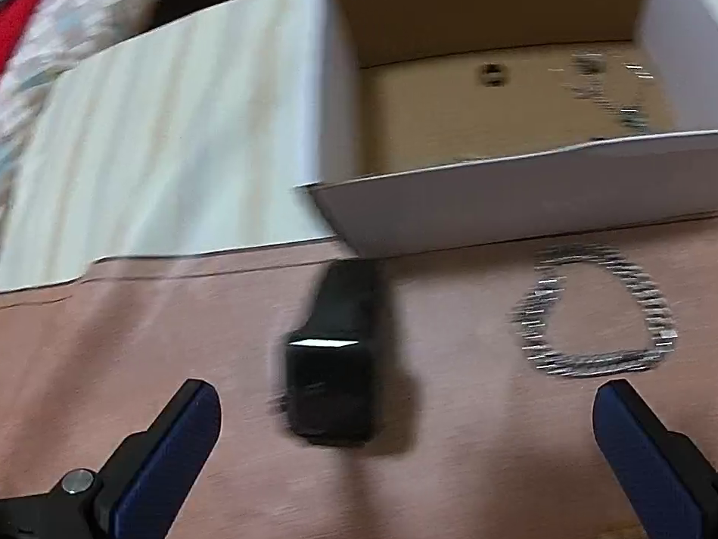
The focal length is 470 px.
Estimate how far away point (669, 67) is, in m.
0.206
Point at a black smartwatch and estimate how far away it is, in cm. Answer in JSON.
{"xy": [331, 362], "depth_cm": 14.4}
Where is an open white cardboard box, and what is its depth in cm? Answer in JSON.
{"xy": [553, 187], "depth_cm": 15.5}
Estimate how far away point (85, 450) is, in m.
0.188
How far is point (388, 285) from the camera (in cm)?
20.2
